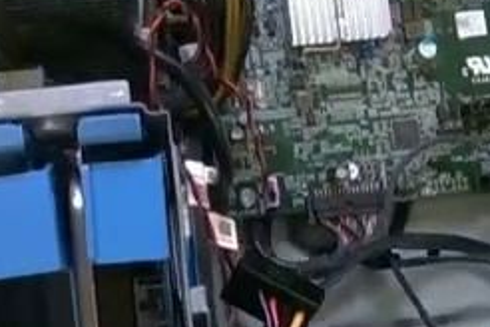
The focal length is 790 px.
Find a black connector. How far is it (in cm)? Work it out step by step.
Position in the image: (257, 278)
Opposite edges: (233, 273), (314, 313)
Span in the image = √((314 - 233)² + (313 - 273)²) = 90 px
Real span ≈ 2.2 cm
Distance from the camera = focal length · real span / span in the image = 790 · 2.2 / 90 = 19.3 cm
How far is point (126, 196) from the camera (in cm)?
20.4
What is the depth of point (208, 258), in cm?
28.4
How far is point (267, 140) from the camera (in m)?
0.341
